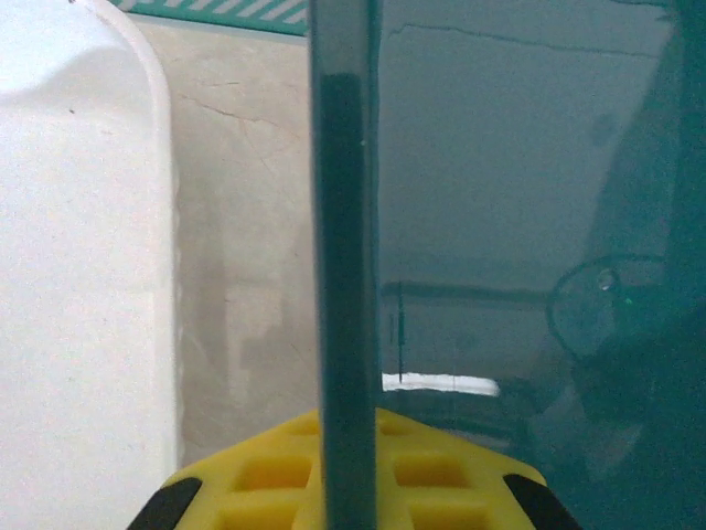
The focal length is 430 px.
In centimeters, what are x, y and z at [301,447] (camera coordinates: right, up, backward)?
(-0.7, -3.0, -7.1)

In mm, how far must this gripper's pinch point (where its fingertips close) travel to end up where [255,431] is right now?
106

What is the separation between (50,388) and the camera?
17.3 centimetres

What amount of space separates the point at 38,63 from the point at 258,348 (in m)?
0.157

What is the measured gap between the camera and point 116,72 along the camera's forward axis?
0.189m

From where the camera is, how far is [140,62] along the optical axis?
0.181 metres

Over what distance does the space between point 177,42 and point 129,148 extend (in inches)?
2.42

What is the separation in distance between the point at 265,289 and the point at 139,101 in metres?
0.101

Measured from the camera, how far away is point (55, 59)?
0.187 m

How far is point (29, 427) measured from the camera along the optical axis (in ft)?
0.556

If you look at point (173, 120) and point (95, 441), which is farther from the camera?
point (173, 120)

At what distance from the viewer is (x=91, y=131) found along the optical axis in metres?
0.190

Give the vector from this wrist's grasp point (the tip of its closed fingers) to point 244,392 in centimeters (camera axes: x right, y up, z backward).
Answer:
(-4.5, -1.9, -9.4)

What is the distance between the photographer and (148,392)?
0.178 meters

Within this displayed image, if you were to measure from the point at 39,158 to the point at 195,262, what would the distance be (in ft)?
0.263

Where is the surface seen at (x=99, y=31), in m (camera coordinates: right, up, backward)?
(-0.100, 0.095, -0.173)

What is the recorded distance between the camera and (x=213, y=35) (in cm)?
21.6

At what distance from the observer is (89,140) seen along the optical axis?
190 millimetres

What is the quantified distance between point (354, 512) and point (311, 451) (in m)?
0.016

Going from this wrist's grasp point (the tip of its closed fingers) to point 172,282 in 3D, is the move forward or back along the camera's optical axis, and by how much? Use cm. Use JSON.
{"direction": "forward", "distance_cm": 9.4}

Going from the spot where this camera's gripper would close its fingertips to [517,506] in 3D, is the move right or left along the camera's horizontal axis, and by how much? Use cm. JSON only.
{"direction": "right", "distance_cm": 2.1}

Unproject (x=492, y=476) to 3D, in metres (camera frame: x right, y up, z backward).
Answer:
(0.021, -0.030, -0.062)

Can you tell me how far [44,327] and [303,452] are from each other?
0.521ft

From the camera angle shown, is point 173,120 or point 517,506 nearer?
point 517,506

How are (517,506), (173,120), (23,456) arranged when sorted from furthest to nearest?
(173,120) > (23,456) > (517,506)

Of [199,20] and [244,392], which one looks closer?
[244,392]

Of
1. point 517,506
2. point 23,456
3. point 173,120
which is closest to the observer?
point 517,506
